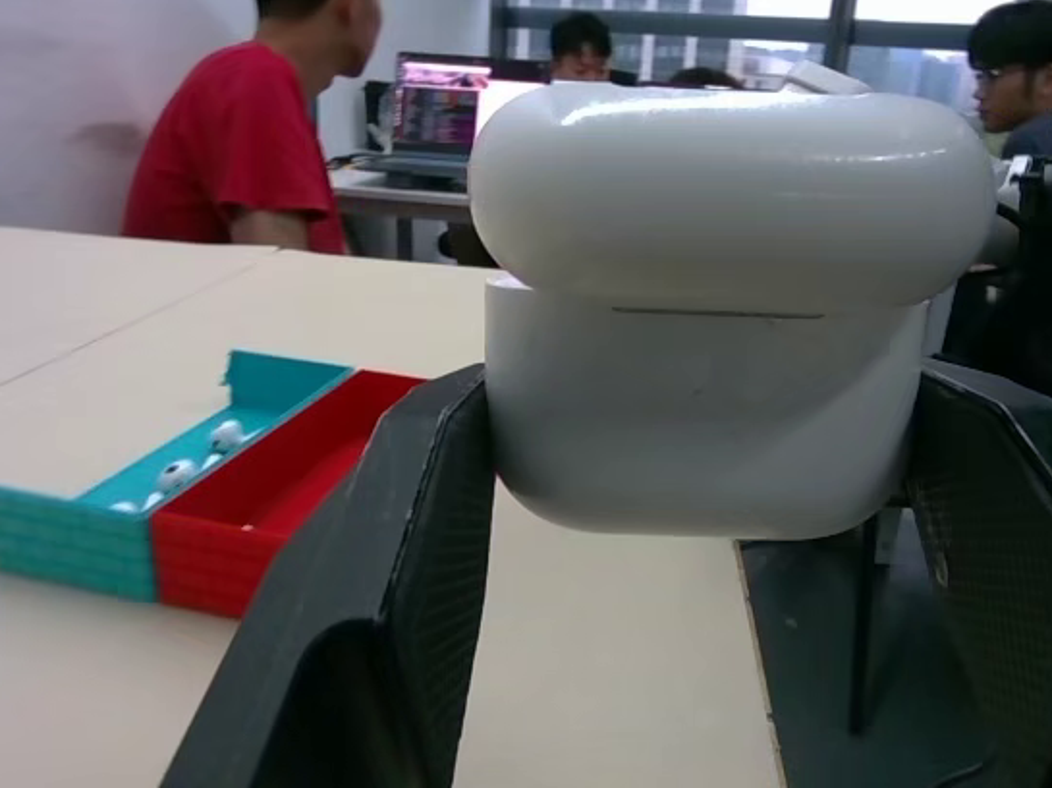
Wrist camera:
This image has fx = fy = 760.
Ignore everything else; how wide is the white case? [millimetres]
approximately 50 mm
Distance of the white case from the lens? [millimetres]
approximately 83 mm
